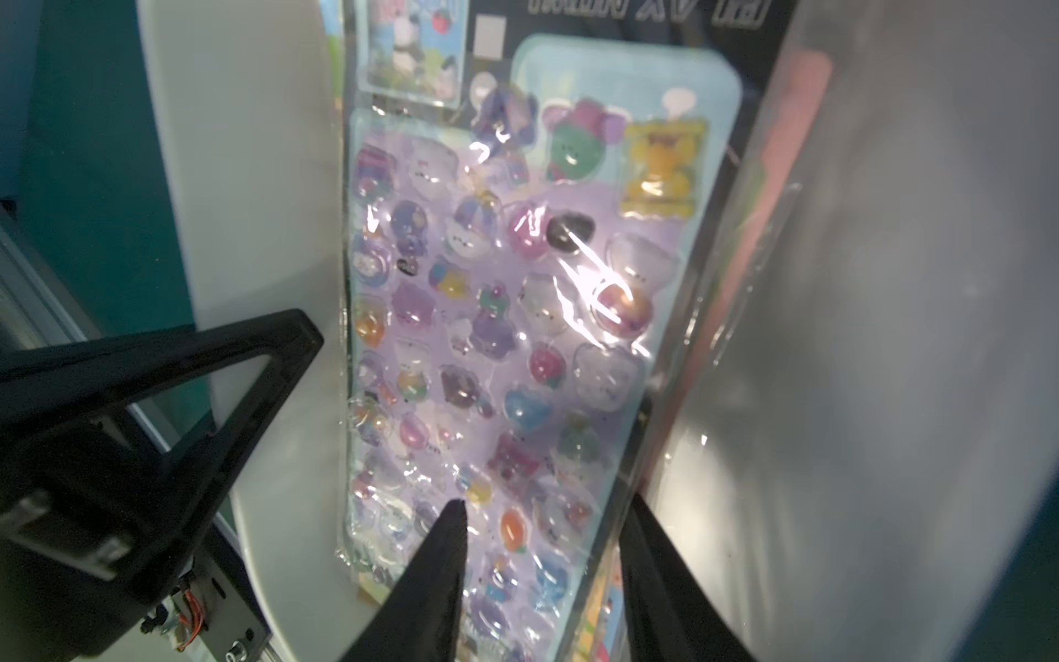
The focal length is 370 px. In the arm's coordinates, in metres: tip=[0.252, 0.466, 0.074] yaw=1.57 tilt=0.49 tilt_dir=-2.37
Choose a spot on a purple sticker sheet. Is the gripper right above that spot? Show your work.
Purple sticker sheet: pixel (492, 321)
Spot straight below the gripper: (561, 505)
Error right in the picture ≈ -0.019 m
Error up in the picture ≈ 0.050 m
Picture right, in the arm's axes = (cos(yaw), sin(yaw)) = (cos(1.57), sin(1.57)) = (0.001, 1.000)
Picture up, in the arm's axes = (-sin(yaw), cos(yaw)) = (-1.000, 0.001)
Move = error right * picture right + error up * picture up = -0.019 * (0.001, 1.000) + 0.050 * (-1.000, 0.001) = (-0.050, -0.019) m
Target = tip + move = (0.252, 0.466) + (-0.050, -0.019) = (0.202, 0.447) m
Length of the move = sqrt((-0.050)^2 + (-0.019)^2) = 0.053 m
Lined up (within 0.02 m)? 0.053 >= 0.02, so no
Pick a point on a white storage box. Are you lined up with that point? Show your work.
White storage box: pixel (258, 200)
Spot straight below the gripper: (561, 505)
Error right in the picture ≈ -0.083 m
Error up in the picture ≈ 0.080 m
Picture right, in the arm's axes = (cos(yaw), sin(yaw)) = (cos(1.57), sin(1.57)) = (0.001, 1.000)
Picture up, in the arm's axes = (-sin(yaw), cos(yaw)) = (-1.000, 0.001)
Move = error right * picture right + error up * picture up = -0.083 * (0.001, 1.000) + 0.080 * (-1.000, 0.001) = (-0.080, -0.083) m
Target = tip + move = (0.252, 0.466) + (-0.080, -0.083) = (0.172, 0.383) m
Length of the move = sqrt((-0.080)^2 + (-0.083)^2) = 0.115 m
Lined up (within 0.02 m)? 0.115 >= 0.02, so no
